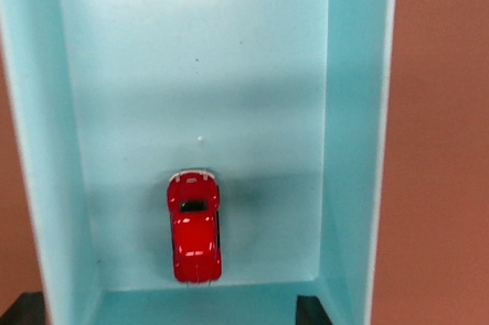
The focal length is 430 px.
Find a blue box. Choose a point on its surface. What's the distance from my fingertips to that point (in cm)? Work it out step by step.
Where the fingertips would meet: pixel (174, 306), depth ≈ 16.4 cm
Blue box: pixel (220, 44), depth ≈ 36.1 cm
Forward = object depth - fingertip depth = 36.1 - 16.4 = 19.7 cm
Right of the fingertips ≈ 2.6 cm
Down from the fingertips ≈ -15.0 cm
Straight-line distance = sqrt(forward^2 + right^2 + down^2) = sqrt(19.7^2 + 2.6^2 + (-15.0)^2) = 24.9 cm
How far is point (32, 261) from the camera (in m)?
0.413
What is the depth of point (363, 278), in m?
0.316
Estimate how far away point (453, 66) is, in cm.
37.2
